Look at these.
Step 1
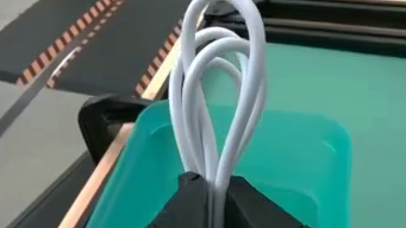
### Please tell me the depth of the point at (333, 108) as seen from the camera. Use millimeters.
about 318 millimetres

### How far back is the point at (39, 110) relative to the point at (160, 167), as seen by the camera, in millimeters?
about 1366 millimetres

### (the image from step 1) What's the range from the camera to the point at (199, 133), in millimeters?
about 112 millimetres

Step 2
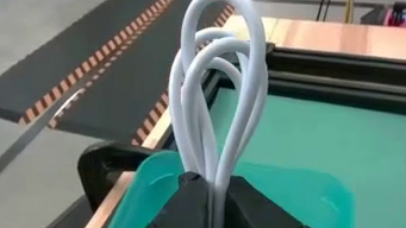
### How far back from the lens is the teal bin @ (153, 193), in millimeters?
about 252 millimetres

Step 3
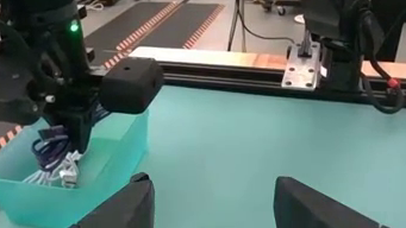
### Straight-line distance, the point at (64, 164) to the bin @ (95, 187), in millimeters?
about 96 millimetres

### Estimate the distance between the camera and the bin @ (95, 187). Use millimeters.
about 356 millimetres

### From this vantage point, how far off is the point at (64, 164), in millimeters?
about 432 millimetres

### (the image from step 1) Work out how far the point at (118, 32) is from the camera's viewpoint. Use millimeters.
about 1980 millimetres

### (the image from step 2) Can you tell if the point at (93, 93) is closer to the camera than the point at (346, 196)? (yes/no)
no

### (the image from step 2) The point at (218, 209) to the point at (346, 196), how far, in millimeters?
about 149 millimetres

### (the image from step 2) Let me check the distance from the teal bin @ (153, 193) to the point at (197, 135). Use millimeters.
about 152 millimetres

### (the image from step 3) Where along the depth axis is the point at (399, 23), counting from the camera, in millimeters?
about 890 millimetres

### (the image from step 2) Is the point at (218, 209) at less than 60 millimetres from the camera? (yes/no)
no

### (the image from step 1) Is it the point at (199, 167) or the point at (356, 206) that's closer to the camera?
the point at (199, 167)

